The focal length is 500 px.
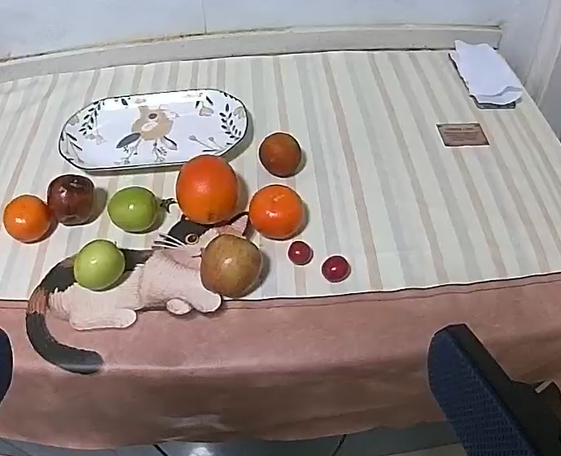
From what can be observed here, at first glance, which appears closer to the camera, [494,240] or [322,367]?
[322,367]

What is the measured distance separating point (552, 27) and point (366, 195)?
461 mm

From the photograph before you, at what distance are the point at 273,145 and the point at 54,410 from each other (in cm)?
43.6

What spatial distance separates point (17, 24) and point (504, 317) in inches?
34.06

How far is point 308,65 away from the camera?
2.669 feet

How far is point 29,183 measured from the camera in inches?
25.75

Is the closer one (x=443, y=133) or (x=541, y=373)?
(x=541, y=373)

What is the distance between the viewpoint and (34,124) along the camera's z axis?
2.410ft

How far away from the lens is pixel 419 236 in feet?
1.962

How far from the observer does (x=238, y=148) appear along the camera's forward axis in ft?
2.268

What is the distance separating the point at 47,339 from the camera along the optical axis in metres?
0.507

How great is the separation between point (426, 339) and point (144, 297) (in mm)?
311

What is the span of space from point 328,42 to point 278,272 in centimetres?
46.0

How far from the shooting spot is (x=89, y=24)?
2.499ft

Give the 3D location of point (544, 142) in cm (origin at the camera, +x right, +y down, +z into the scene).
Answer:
(41.6, -12.3, 70.3)

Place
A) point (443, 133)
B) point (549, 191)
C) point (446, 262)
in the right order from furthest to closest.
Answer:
point (443, 133) → point (549, 191) → point (446, 262)

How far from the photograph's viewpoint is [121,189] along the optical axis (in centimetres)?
58.8

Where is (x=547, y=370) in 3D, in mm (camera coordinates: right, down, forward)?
(376, 202, 614)

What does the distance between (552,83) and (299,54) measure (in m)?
0.458

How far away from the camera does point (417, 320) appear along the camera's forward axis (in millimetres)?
530

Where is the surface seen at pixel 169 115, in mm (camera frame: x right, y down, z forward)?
(-164, -168, 727)

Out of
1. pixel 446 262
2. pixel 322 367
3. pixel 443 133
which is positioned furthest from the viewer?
pixel 443 133

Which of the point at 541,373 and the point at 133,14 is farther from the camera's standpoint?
the point at 133,14
